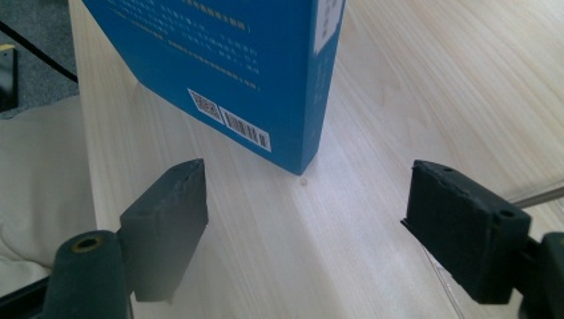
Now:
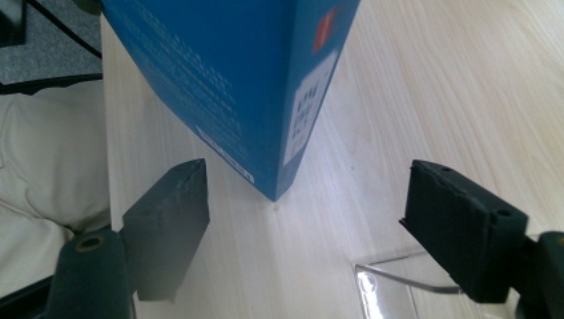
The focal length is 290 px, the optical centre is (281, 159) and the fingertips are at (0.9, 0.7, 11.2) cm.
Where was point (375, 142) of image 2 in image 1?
[406, 89]
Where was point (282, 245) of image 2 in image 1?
[320, 226]
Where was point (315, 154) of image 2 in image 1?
[339, 114]
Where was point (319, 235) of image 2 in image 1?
[366, 206]
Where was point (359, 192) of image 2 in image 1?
[401, 145]
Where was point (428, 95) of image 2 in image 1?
[453, 30]
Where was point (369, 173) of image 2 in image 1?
[408, 123]
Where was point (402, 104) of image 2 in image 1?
[425, 44]
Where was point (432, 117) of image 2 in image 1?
[465, 52]
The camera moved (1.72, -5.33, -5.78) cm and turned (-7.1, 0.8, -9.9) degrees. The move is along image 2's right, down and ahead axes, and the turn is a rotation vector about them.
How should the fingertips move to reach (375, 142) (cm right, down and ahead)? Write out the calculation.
In image 1: (406, 89)
Lens distortion: small
Corrected for the turn = (406, 89) rotated by (7.1, -0.8, 9.9) degrees = (419, 74)
Shift in y = 74 − 142 = -68 px
Pixels from centre = 74 − 159 = -85 px
Depth = (focal length × move down − pixels from centre × move ahead) ÷ shift = (290 × (-5.33) − (-85) × (-5.78)) ÷ (-68) = (-1545.7 − 491.3) ÷ (-68) = -2037 ÷ (-68) = 30.0 cm
Right of the camera = (x − centre x) × depth ÷ focal length = (375 − 281) × 30.0 ÷ 290 = 9.7 cm
Down from the camera = (y − centre y) × depth ÷ focal length = (142 − 159) × 30.0 ÷ 290 = -1.8 cm
From the fingertips = (right, down, depth) − fingertips = (9.7, -1.8, 30.0) − (0.9, 0.7, 11.2) = (8.8, -2.5, 18.8) cm
Between the fingers? no
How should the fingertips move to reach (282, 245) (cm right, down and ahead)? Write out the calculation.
In image 1: (320, 226)
Lens distortion: small
Corrected for the turn = (320, 226) rotated by (7.1, -0.8, 9.9) degrees = (306, 194)
Shift in y = 194 − 245 = -51 px
Pixels from centre = 194 − 159 = 35 px
Depth = (focal length × move down − pixels from centre × move ahead) ÷ shift = (290 × (-5.33) − 35 × (-5.78)) ÷ (-51) = (-1545.7 − (-202.3)) ÷ (-51) = -1343.4 ÷ (-51) = 26.3 cm
Right of the camera = (x − centre x) × depth ÷ focal length = (282 − 281) × 26.3 ÷ 290 = 0.1 cm
Down from the camera = (y − centre y) × depth ÷ focal length = (245 − 159) × 26.3 ÷ 290 = 7.8 cm
From the fingertips = (right, down, depth) − fingertips = (0.1, 7.8, 26.3) − (0.9, 0.7, 11.2) = (-0.8, 7.1, 15.1) cm
Between the fingers? no
